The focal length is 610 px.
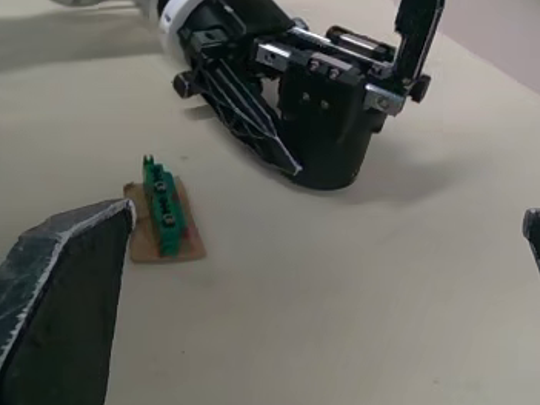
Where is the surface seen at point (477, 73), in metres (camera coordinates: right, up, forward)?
(0.149, 0.092, 0.418)

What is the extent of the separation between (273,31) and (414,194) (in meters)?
0.11

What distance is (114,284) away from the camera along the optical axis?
9.6 cm

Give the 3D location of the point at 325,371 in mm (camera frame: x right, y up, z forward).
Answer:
(20, -60, 219)

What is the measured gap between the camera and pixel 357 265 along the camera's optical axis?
261mm

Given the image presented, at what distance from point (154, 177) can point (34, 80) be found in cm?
11.3

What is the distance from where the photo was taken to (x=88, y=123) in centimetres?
31.0

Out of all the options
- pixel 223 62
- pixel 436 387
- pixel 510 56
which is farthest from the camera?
pixel 510 56

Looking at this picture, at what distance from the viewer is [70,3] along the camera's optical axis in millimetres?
345

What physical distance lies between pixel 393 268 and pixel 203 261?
0.08 meters

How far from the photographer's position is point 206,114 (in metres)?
0.33

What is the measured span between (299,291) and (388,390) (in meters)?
0.05

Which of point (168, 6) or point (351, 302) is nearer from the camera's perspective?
point (351, 302)

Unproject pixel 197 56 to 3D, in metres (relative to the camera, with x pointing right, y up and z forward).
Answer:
(-0.038, 0.076, 0.311)

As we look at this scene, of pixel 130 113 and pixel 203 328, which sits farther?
pixel 130 113

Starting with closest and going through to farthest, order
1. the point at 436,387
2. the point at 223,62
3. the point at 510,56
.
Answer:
the point at 436,387 → the point at 223,62 → the point at 510,56

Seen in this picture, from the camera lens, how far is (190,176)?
29.2cm

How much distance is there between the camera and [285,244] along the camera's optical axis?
0.874 ft

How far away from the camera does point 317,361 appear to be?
223 millimetres

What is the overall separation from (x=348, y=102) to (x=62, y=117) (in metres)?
0.15

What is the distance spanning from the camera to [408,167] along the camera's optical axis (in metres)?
0.32

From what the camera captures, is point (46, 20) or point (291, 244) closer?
point (291, 244)

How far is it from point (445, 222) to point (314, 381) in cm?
11.5
